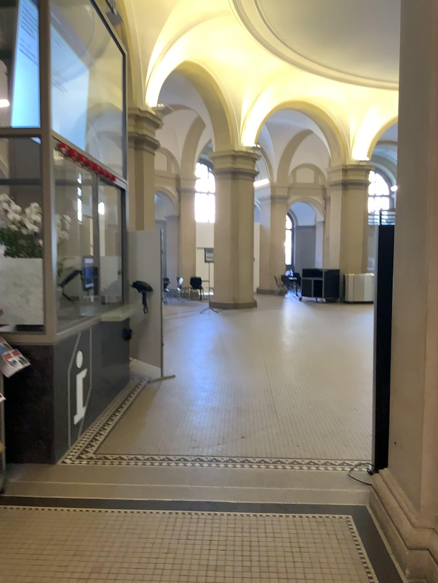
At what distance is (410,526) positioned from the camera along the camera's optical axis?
243cm

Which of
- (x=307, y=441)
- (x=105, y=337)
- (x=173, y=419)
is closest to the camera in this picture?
(x=307, y=441)

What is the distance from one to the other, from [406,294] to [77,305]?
120 inches

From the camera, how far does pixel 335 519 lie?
2.86 m

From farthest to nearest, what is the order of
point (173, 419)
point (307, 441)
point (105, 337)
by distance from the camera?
1. point (105, 337)
2. point (173, 419)
3. point (307, 441)

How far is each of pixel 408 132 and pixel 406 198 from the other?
0.35 metres

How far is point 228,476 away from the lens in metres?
3.43

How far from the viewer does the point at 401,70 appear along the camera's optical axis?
2590 mm

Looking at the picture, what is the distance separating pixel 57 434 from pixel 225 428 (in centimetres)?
146

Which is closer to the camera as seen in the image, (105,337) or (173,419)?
(173,419)

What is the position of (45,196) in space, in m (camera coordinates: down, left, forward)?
(-0.66, 1.26, 3.56)

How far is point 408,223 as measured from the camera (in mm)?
2686

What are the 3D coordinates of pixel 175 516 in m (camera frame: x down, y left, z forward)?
(1.38, 0.25, 2.88)

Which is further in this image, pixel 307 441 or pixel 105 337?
pixel 105 337

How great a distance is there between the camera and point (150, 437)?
4.12 meters

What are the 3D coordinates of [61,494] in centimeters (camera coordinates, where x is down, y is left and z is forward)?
(136, 102, 316)

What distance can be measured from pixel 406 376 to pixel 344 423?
1934 millimetres

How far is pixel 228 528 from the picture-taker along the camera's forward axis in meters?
2.77

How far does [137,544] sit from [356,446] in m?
2.06

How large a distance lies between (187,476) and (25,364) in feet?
4.65

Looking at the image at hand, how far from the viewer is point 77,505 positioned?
9.91 feet

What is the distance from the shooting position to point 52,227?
3.61 m
